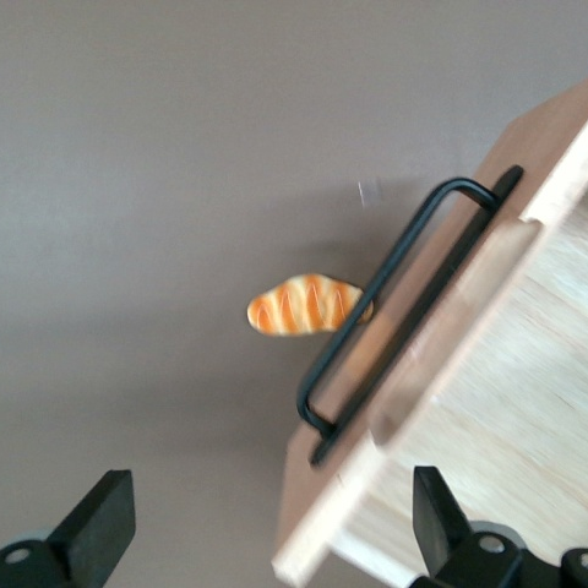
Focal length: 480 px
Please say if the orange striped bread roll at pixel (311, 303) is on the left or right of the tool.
right
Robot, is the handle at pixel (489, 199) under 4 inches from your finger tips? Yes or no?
no
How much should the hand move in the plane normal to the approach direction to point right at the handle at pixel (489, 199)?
right: 4.4 inches / up: 3.6 inches
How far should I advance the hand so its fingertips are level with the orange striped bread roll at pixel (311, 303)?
roughly 13.6 inches
